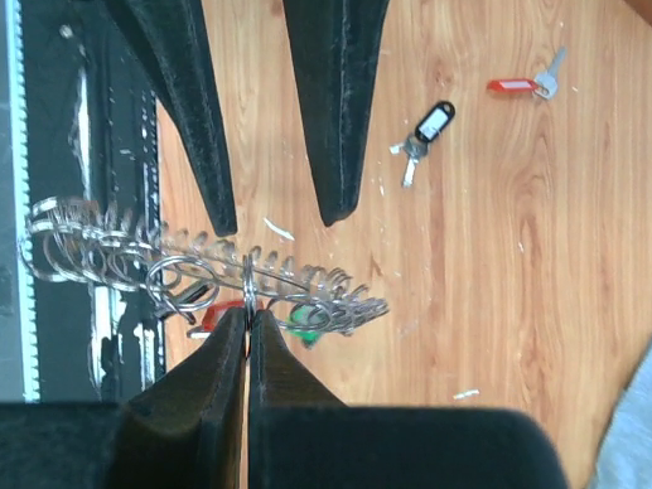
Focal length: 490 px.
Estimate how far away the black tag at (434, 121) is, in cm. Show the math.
True span: about 4.9 cm
Opposite edges: (419, 140), (451, 103)
Span in the image = sqrt((451 - 419)^2 + (140 - 103)^2) = 49 px
Distance = focal length * true span / span in the image = 490 * 4.9 / 49 = 49.0 cm
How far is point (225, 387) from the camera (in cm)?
8.7
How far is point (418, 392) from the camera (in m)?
0.485
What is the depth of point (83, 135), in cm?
44.9
